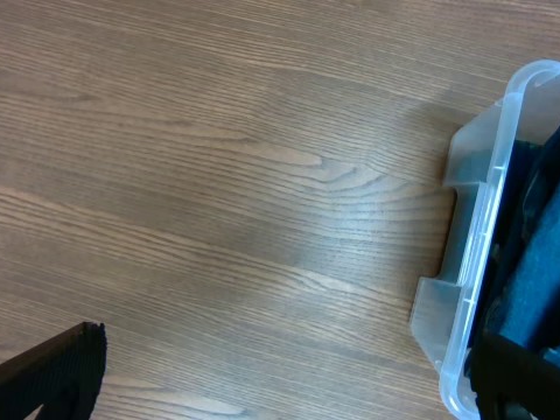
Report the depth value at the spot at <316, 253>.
Approximately 0.413 m.
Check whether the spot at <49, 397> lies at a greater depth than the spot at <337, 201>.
No.
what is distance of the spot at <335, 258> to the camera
Approximately 0.412 m.
